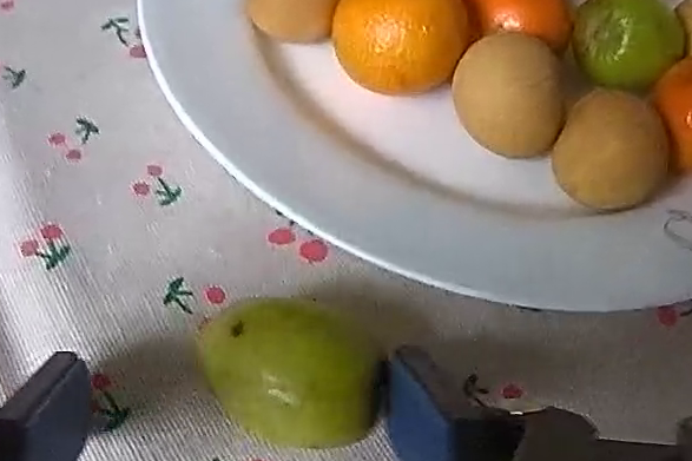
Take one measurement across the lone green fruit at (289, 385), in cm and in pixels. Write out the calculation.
True span ≈ 2.8 cm
Opposite edges: (289, 298), (289, 447)
Apparent span = 447 - 298 = 149 px
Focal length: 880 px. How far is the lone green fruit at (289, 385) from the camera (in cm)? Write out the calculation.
Depth = focal length × true span / apparent span = 880 × 2.8 / 149 = 16.5 cm
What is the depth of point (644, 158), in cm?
18.9
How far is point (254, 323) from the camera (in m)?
0.16
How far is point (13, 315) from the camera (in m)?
0.18
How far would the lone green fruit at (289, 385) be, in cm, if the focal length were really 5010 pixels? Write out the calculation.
Depth = focal length × true span / apparent span = 5010 × 2.8 / 149 = 94.1 cm
